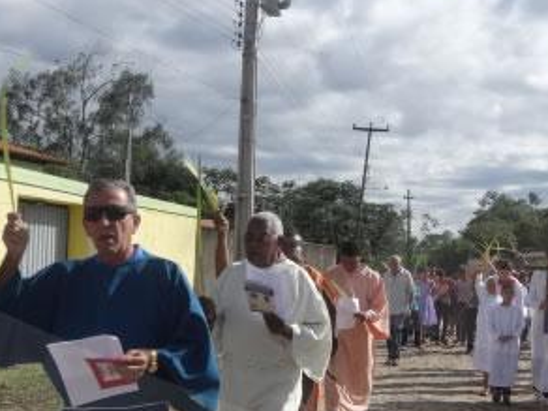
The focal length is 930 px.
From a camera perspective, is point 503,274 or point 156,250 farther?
point 156,250

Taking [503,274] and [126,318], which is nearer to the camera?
[126,318]

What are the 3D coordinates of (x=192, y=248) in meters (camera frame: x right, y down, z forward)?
(-1.69, 0.90, 19.23)

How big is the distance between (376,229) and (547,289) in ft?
130

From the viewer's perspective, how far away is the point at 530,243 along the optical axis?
170ft

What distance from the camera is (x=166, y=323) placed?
3.73 metres

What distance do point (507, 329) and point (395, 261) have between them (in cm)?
422

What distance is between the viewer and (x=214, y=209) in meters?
5.07

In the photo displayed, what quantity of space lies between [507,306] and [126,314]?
28.6 ft

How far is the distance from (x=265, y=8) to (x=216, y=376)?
16.9 m

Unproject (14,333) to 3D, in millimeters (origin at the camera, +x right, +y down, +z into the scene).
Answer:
(-1021, 501, 3605)

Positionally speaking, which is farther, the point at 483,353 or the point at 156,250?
the point at 156,250

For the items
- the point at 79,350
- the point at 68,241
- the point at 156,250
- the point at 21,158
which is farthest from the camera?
the point at 156,250

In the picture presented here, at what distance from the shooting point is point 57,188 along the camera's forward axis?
12.9 metres

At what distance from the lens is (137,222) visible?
151 inches

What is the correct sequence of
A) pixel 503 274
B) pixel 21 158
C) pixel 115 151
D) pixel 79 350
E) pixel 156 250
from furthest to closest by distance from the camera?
pixel 156 250 → pixel 503 274 → pixel 115 151 → pixel 21 158 → pixel 79 350

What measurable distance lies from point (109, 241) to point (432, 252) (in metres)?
59.2

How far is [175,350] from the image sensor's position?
12.1ft

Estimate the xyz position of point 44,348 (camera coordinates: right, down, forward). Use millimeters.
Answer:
(-905, 561, 3614)

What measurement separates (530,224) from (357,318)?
4920cm

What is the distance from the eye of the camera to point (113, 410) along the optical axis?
3.56 meters

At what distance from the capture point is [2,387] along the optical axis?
10.3 meters

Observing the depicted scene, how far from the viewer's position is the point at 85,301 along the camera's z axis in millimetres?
3660
